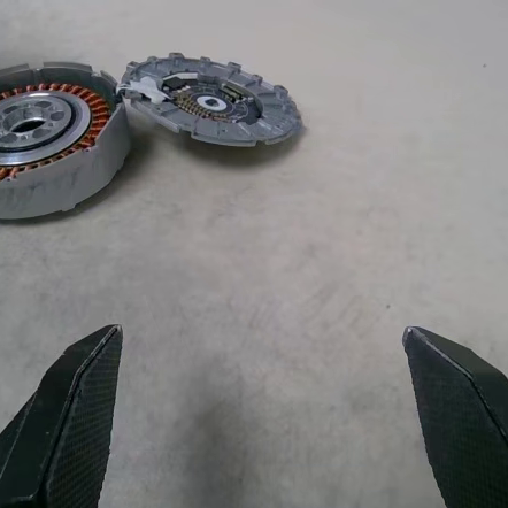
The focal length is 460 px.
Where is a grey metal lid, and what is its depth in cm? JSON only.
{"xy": [225, 106], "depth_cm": 22.5}
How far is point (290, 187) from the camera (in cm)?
20.1
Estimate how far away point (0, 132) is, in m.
0.20
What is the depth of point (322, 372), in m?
0.14
